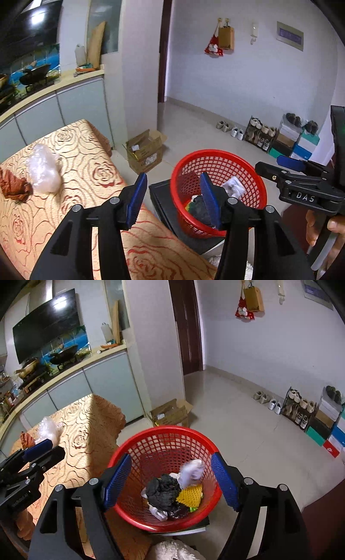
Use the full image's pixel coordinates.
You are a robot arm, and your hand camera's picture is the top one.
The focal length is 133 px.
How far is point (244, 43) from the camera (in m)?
1.131
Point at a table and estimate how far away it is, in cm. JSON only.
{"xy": [86, 155], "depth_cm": 25.6}
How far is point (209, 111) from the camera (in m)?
1.980
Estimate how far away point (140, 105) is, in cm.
91.6
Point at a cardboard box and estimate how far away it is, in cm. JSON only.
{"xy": [144, 150], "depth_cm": 94.7}
